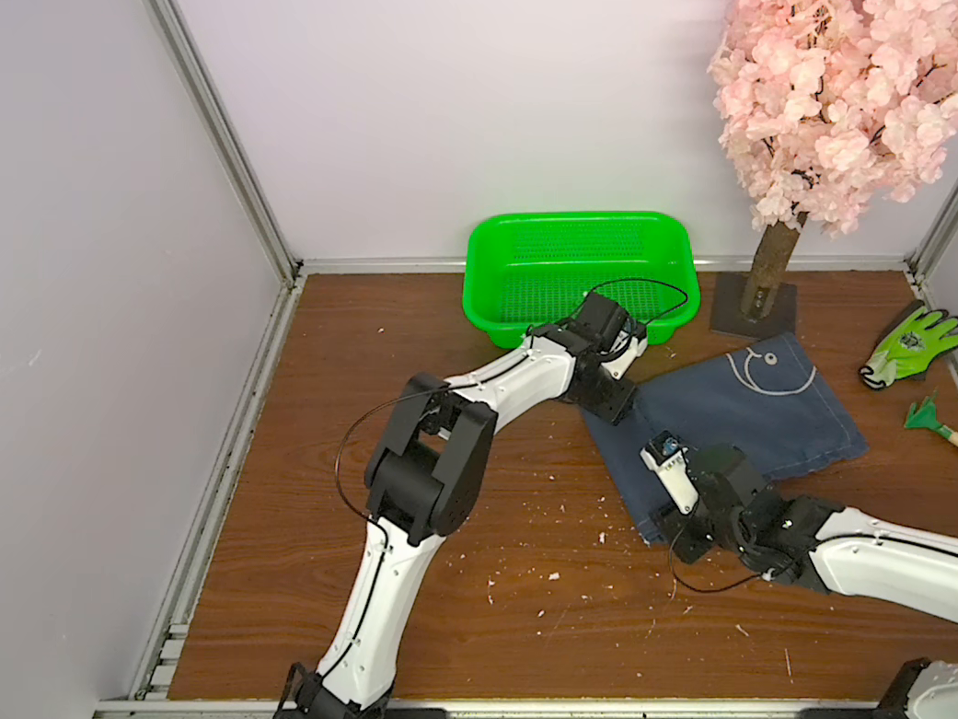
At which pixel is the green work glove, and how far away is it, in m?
(917, 340), 1.097 m
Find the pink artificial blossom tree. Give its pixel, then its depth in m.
(862, 5), 0.669 m
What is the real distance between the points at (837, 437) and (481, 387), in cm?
60.9
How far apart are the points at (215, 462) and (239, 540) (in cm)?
16.7
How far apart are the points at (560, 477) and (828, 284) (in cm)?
61.6
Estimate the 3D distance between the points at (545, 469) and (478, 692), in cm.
30.1
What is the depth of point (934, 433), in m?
1.004
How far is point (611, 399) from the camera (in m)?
0.935
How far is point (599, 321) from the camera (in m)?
0.850
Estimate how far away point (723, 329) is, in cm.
114.4
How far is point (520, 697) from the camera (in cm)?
78.2
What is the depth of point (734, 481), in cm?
66.2
